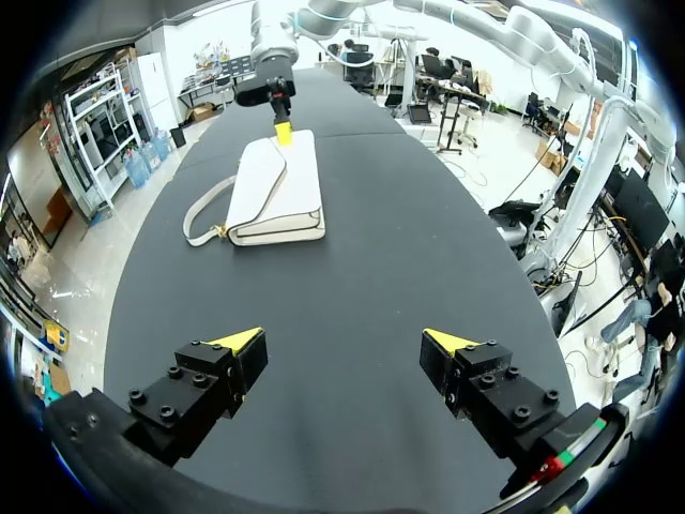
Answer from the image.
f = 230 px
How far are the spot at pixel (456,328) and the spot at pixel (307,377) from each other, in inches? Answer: 7.0 inches.
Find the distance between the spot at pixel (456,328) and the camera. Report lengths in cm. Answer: 23.4 centimetres.
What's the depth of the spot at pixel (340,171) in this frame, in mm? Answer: 431 millimetres.
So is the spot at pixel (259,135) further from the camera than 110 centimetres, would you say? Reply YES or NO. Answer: NO.
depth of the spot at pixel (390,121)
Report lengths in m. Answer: 0.633 metres.
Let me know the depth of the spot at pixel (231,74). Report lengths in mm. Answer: 3273 millimetres.
